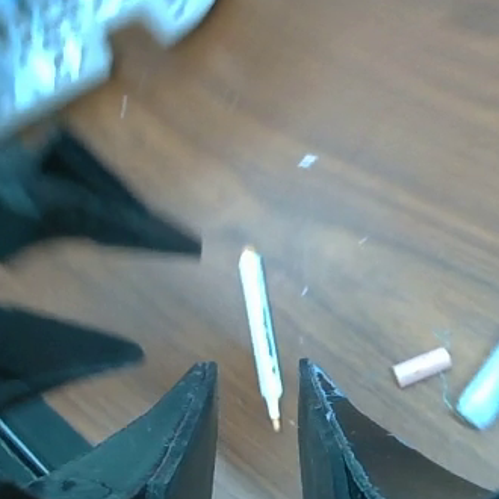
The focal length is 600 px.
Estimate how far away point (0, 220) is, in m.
0.173
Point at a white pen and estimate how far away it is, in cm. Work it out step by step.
Location: (250, 265)
Endpoints: (247, 247), (278, 430)
Apparent span = sqrt((278 - 247)**2 + (430 - 247)**2) = 186 px
Actual span ~ 11.6 cm
Depth = focal length * actual span / apparent span = 600 * 11.6 / 186 = 37.4 cm
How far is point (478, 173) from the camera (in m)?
0.355
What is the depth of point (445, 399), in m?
0.324
